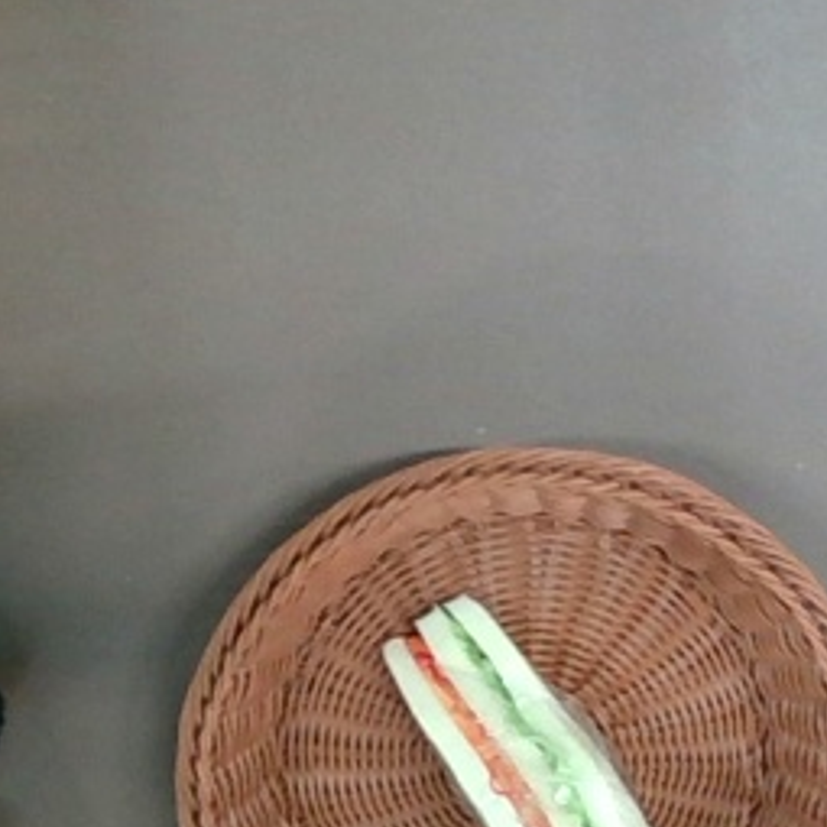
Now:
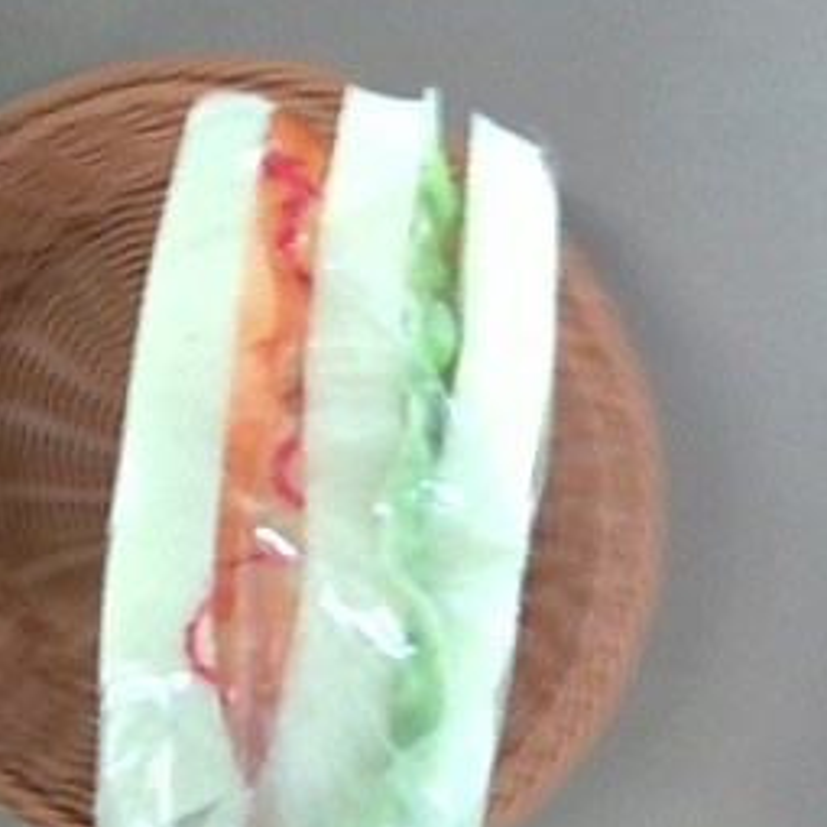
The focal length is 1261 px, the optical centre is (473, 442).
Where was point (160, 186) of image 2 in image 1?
[376, 563]
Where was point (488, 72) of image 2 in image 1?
[588, 382]
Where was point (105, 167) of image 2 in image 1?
[338, 569]
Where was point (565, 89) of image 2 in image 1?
[649, 371]
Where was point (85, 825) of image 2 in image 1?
out of view
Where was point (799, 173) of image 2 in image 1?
out of view
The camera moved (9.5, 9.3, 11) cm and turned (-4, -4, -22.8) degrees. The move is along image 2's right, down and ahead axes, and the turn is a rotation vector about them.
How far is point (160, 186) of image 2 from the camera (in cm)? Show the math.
Match in image 1: (376, 563)
Lens distortion: small
Without the rotation = (376, 563) rotated by (4, 4, 22.8) degrees = (440, 447)
Disparity in x = 440 - 160 = 280 px
Pixels from centre = 440 - 473 = -33 px
Depth = (focal length · move right - pixels from centre · move ahead) / disparity = (1261 · 9.5 - (-33) · 11) / 280 = (11979.5 - (-363)) / 280 = 12342.5 / 280 = 44.1 cm
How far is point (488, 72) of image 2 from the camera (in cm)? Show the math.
Match in image 1: (588, 382)
Lens distortion: small
Without the rotation = (588, 382) rotated by (4, 4, 22.8) degrees = (708, 362)
Disparity in y = 362 - 72 = 290 px
Pixels from centre = 362 - 442 = -80 px
Depth = (focal length · move down - pixels from centre · move ahead) / disparity = (1261 · 9.3 - (-80) · 11) / 290 = (11727.3 - (-880)) / 290 = 12607.3 / 290 = 43.5 cm
